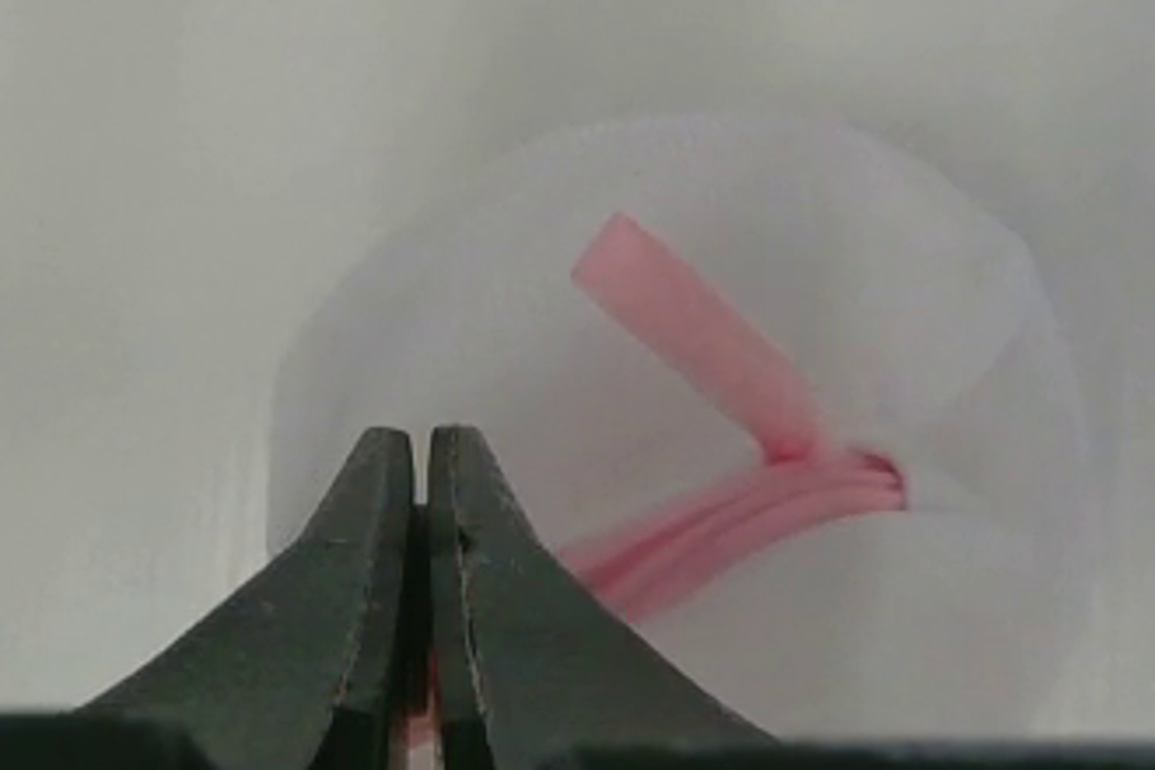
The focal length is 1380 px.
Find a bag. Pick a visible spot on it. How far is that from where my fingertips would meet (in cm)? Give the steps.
Where the fingertips would meet: at (423, 457), depth ≈ 14.9 cm
Bag: at (866, 565), depth ≈ 30.0 cm
Forward = object depth − fingertip depth = 30.0 − 14.9 = 15.1 cm
Right of the fingertips ≈ 9.3 cm
Down from the fingertips ≈ 4.4 cm
Distance = √(forward² + right² + down²) = √(15.1² + 9.3² + 4.4²) = 18.3 cm
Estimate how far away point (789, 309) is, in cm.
31.7
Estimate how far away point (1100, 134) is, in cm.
30.1
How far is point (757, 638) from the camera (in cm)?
30.9
